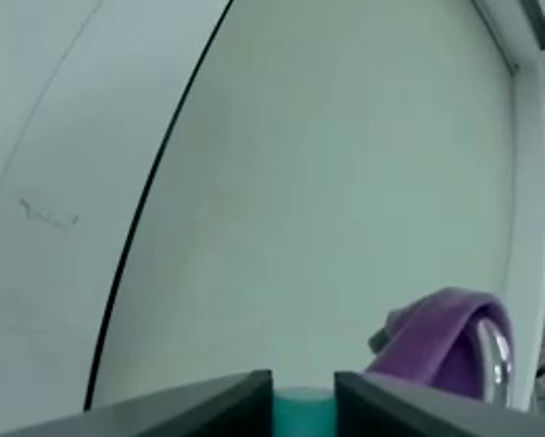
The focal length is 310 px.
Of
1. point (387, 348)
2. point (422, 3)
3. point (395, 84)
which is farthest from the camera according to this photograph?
point (422, 3)

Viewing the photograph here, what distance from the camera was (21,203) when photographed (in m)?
0.187

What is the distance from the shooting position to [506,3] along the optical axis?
1154 mm

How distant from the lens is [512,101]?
1.448 m

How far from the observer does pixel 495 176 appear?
1.169 metres

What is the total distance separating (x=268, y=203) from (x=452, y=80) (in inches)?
35.12

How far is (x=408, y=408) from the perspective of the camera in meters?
0.071

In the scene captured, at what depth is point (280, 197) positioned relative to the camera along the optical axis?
1.712ft

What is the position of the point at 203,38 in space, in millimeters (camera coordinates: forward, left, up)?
(263, 65, 163)

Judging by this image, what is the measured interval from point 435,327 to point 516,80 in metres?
2.023

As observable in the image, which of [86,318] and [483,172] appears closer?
[86,318]

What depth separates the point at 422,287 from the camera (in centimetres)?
77.5

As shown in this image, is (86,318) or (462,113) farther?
(462,113)

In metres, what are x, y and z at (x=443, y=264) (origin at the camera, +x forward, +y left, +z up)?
(0.847, -0.506, -0.138)

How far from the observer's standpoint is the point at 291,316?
20.71 inches

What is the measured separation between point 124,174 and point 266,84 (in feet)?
1.168

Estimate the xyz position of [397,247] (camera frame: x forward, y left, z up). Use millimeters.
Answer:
(708, -296, -70)

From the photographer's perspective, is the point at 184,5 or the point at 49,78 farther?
the point at 184,5

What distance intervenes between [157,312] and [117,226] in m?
0.219

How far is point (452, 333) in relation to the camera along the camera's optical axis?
0.674ft

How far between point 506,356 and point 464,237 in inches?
35.45

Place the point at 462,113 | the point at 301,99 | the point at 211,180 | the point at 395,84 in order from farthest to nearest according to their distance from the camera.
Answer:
the point at 462,113
the point at 395,84
the point at 301,99
the point at 211,180

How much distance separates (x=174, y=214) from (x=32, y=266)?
23.9 cm
